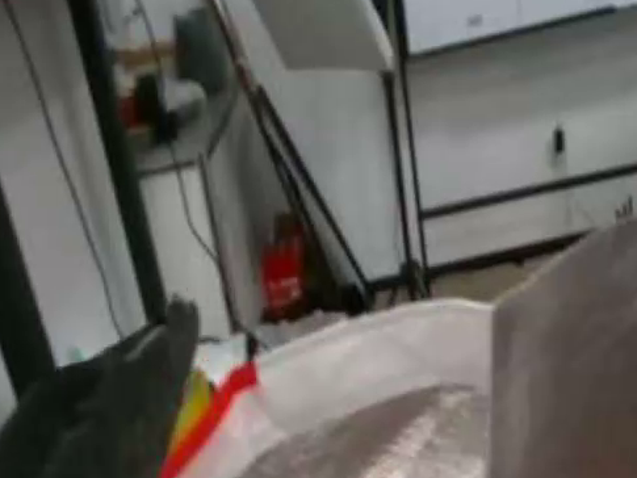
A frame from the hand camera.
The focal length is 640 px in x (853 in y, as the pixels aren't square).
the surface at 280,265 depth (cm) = 278
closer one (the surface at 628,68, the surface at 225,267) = surface at 225,267
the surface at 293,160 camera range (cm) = 283
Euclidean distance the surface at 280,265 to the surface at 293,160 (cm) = 35
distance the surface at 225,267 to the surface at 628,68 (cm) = 201
